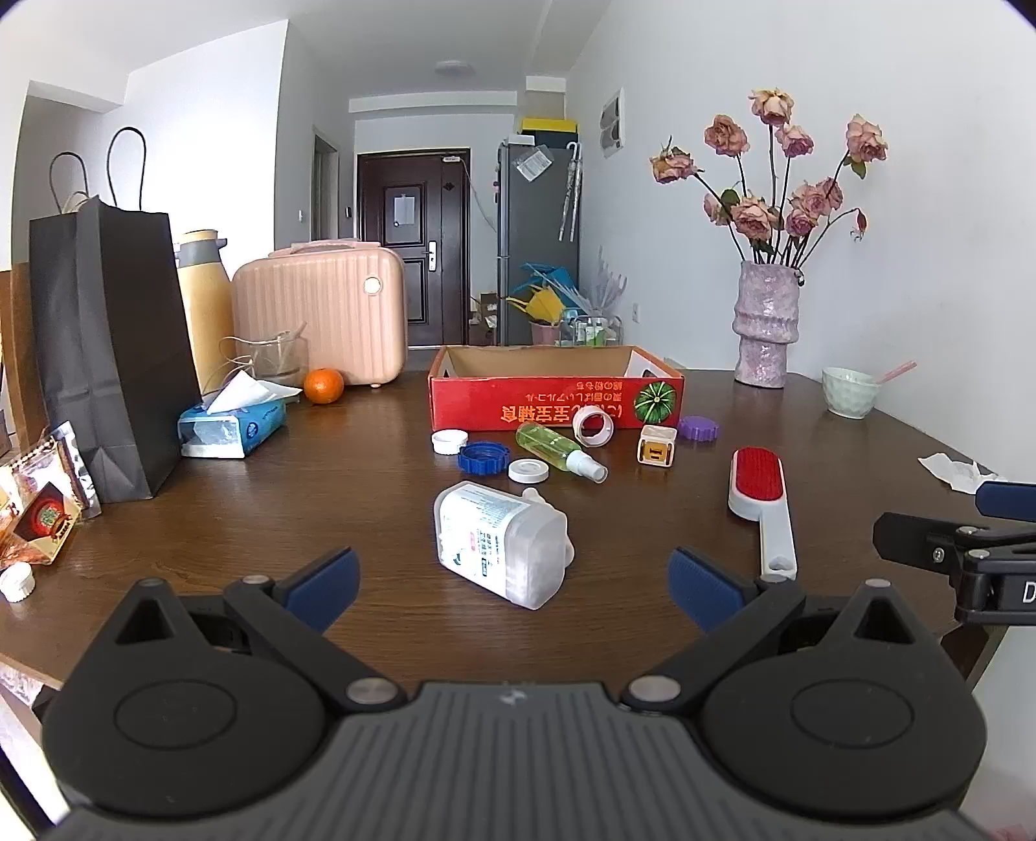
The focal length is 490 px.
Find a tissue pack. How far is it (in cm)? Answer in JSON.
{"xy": [232, 433], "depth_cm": 50.8}
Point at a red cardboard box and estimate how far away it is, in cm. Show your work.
Pixel: (480, 389)
Edges: (428, 388), (683, 388)
Size in pixels = 683 - 428 = 255 px
Actual size ≈ 32.6 cm
Depth = focal length × actual size / size in pixels = 490 × 32.6 / 255 = 62.6 cm
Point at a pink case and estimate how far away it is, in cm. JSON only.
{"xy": [343, 287], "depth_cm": 72.8}
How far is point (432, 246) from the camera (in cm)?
472.5
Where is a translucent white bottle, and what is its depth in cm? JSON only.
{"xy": [505, 541], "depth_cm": 28.8}
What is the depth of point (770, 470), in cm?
43.8
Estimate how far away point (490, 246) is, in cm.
477.9
